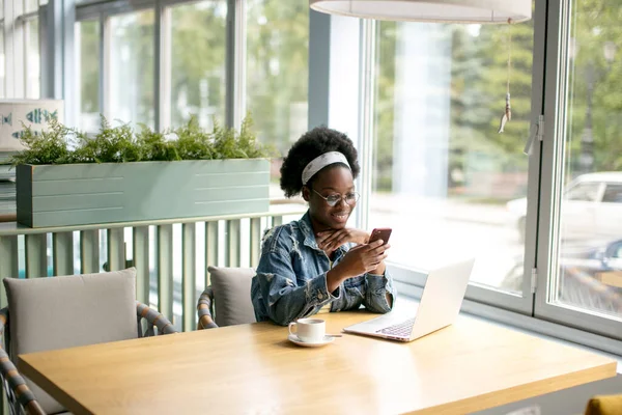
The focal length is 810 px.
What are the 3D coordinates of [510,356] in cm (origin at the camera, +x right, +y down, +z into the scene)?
(55, 41, 223)

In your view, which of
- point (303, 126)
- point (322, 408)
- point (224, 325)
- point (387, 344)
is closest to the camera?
point (322, 408)

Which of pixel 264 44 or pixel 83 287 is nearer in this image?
pixel 83 287

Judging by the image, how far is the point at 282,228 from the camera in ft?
8.61

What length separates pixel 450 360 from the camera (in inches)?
85.3

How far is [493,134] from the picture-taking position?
10.9ft

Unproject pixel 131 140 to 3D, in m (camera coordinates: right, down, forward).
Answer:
(-0.71, -0.26, 3.20)

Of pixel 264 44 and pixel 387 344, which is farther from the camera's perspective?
pixel 264 44

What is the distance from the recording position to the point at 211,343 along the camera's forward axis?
2260 mm

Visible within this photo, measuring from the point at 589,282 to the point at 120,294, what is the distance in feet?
5.41

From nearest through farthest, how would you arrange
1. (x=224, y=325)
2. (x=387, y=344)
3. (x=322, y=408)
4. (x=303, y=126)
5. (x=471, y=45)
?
(x=322, y=408) < (x=387, y=344) < (x=224, y=325) < (x=471, y=45) < (x=303, y=126)

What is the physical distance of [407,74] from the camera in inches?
149

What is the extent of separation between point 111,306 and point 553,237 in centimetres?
161

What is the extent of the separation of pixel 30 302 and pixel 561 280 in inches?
73.8

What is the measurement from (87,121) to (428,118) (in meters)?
3.71

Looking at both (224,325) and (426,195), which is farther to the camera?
(426,195)

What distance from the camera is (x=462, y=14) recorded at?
7.56ft

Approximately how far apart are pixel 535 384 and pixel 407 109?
1991 mm

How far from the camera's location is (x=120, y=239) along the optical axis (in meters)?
3.22

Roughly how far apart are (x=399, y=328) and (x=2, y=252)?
1494 mm

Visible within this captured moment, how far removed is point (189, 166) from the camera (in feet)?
10.9

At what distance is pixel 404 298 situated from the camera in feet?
12.1

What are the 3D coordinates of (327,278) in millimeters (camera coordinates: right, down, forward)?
(47, 208, 2379)
